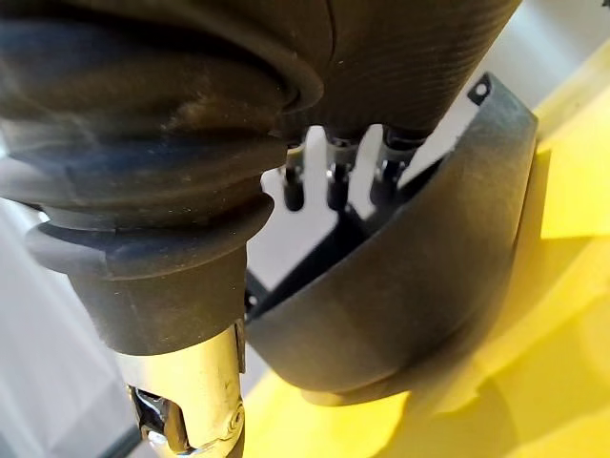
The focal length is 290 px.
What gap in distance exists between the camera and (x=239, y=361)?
0.094 metres

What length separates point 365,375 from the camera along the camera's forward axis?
154mm

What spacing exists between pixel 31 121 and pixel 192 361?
0.060 m

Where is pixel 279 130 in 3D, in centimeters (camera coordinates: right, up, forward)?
(-0.7, 4.3, 11.1)

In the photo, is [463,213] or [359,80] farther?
[463,213]

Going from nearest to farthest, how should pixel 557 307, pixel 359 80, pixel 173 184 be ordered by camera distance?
pixel 173 184, pixel 359 80, pixel 557 307

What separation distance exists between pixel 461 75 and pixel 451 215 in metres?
0.060

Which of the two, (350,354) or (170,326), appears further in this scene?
(350,354)

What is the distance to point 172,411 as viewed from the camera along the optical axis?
79 mm

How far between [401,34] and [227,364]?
94mm

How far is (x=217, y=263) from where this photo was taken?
6.6 centimetres

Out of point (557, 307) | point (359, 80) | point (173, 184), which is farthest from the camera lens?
point (557, 307)

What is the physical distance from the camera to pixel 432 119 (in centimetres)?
10.3

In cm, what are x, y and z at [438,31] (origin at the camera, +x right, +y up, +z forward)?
(3.2, 4.7, 6.4)

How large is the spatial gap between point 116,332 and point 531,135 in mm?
229

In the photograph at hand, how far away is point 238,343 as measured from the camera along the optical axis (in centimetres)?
9.0

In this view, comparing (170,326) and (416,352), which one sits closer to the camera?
(170,326)

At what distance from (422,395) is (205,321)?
5.19 inches

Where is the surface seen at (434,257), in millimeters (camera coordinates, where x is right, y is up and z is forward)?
(64, -8, 135)

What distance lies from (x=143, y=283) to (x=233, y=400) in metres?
0.053

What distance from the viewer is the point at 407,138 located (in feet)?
0.408

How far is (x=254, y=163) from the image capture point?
2.51 inches

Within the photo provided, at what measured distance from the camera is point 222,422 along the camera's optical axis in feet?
0.293
